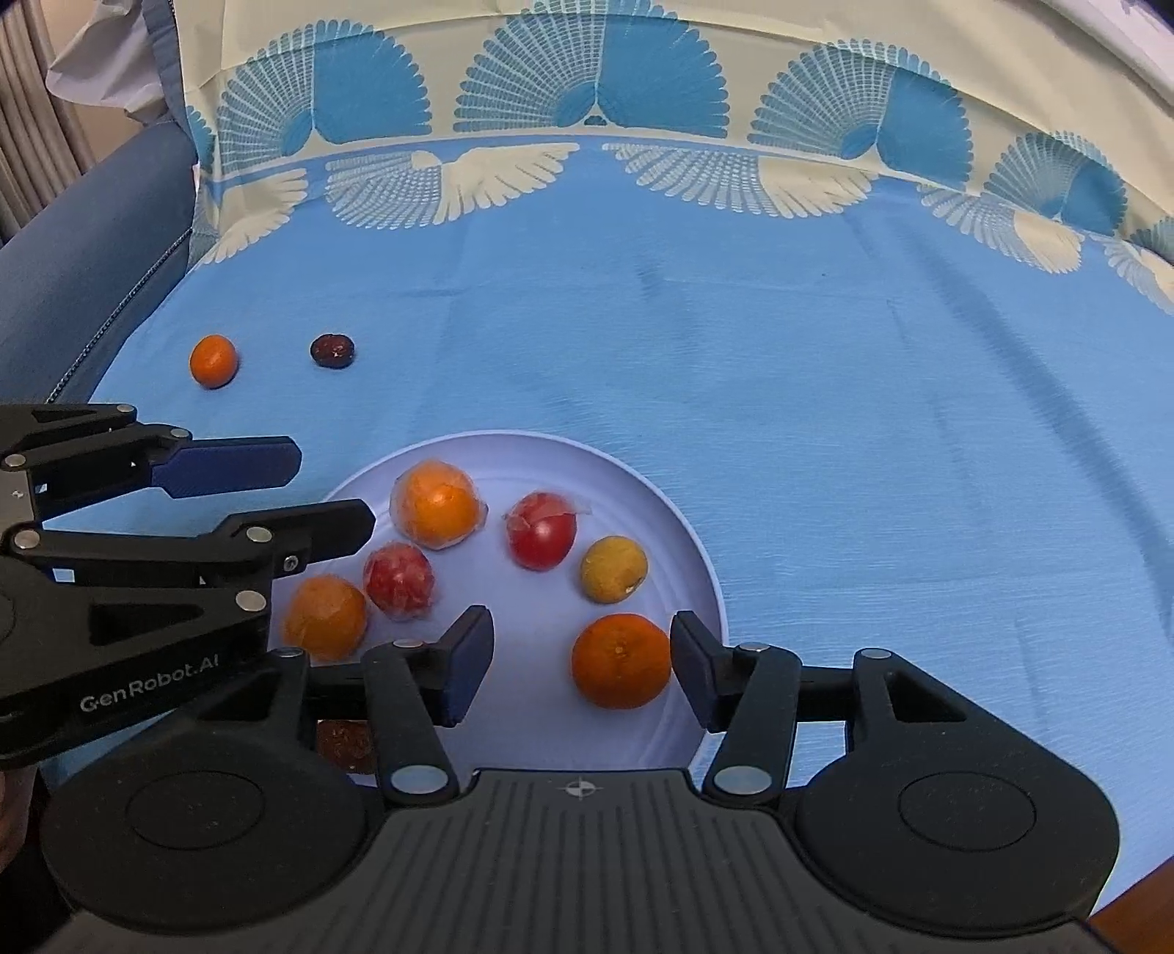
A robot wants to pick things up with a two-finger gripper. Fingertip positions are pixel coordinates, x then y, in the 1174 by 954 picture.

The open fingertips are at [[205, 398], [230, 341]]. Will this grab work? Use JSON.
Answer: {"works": true}

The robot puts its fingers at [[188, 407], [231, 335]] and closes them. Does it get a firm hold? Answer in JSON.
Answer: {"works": true}

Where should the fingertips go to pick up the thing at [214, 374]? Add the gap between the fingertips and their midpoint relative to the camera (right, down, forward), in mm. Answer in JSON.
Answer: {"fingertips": [[188, 394], [247, 343]], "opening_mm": 58, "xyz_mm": [-265, -90, 329]}

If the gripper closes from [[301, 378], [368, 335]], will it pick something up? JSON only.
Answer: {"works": true}

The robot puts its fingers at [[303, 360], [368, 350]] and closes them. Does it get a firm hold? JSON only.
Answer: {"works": true}

